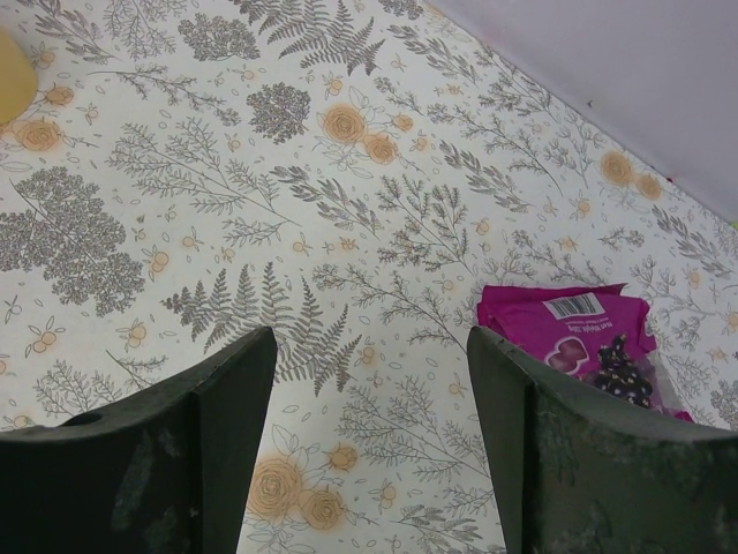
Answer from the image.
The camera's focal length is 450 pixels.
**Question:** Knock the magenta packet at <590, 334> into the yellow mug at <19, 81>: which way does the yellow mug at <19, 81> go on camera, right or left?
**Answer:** Left.

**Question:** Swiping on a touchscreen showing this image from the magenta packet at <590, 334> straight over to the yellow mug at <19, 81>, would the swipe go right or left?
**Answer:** Left.

